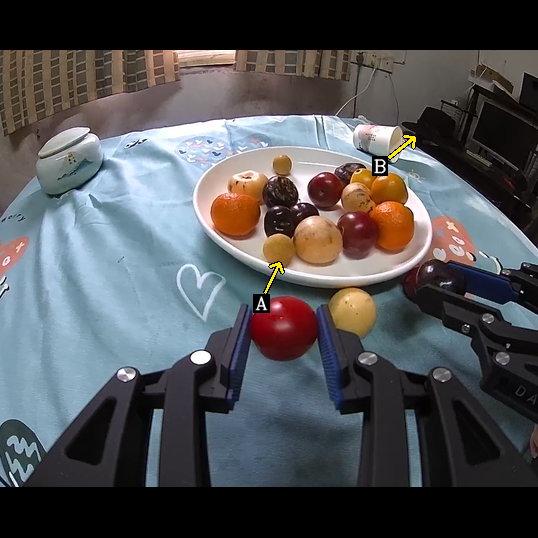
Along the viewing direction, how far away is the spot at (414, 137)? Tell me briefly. 1001 millimeters from the camera.
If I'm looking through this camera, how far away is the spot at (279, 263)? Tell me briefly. Depth: 198 millimeters.
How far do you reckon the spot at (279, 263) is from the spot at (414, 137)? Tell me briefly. Straight line: 1274 millimeters.
